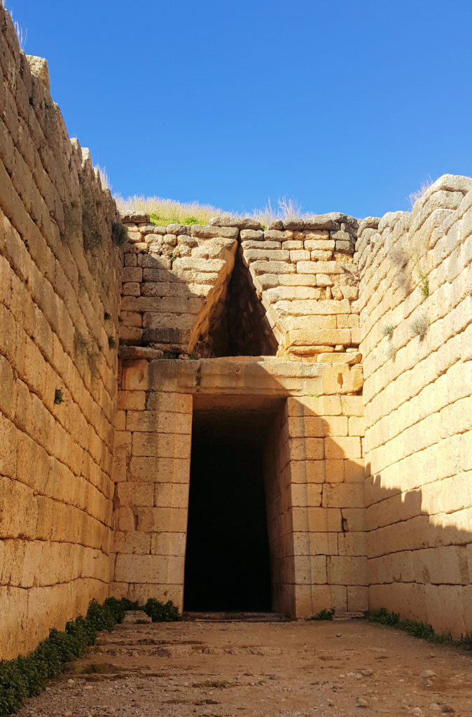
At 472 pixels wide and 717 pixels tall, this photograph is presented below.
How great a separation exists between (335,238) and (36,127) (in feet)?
19.8

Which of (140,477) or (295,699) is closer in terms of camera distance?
(295,699)

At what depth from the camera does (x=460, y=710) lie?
4.00 metres

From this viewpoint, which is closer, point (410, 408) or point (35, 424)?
point (35, 424)

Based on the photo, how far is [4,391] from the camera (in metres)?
4.32

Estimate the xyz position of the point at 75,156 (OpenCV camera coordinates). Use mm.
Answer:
(-1716, -2157, 6832)

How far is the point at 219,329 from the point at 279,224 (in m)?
2.49

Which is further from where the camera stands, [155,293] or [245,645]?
[155,293]

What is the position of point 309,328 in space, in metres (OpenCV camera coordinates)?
(1.13, -0.47, 9.78)

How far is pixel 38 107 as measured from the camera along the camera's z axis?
5.42 meters

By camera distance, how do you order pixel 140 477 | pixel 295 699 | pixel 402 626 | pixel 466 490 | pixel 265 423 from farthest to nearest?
pixel 265 423 → pixel 140 477 → pixel 402 626 → pixel 466 490 → pixel 295 699

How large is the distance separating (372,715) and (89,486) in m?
4.16

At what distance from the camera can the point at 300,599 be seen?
27.9ft

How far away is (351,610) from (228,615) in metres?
1.69

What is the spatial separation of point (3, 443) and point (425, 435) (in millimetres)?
4568

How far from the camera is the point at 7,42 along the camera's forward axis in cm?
461

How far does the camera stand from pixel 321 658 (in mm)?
5832

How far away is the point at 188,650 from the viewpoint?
20.1ft

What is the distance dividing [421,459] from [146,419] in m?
3.94

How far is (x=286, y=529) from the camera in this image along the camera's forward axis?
927 centimetres

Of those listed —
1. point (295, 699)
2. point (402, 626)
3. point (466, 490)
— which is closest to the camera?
point (295, 699)

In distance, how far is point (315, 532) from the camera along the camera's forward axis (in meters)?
8.80

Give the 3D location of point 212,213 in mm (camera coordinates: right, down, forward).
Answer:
(-419, -2596, 11430)
